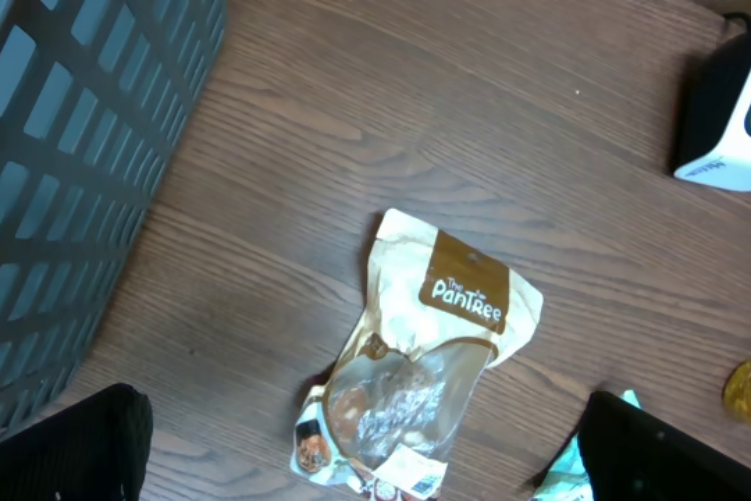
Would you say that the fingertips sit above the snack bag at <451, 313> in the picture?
No
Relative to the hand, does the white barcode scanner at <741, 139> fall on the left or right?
Right
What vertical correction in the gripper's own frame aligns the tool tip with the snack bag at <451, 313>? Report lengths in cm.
11.5 cm down
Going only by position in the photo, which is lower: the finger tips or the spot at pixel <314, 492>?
The spot at pixel <314, 492>
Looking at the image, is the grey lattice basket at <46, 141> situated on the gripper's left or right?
Left
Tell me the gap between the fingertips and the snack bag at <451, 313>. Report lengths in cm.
About 24.7 cm
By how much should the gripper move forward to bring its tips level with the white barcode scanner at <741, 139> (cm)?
About 28.7 cm
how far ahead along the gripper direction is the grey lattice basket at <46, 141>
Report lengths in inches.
About 3.9 in
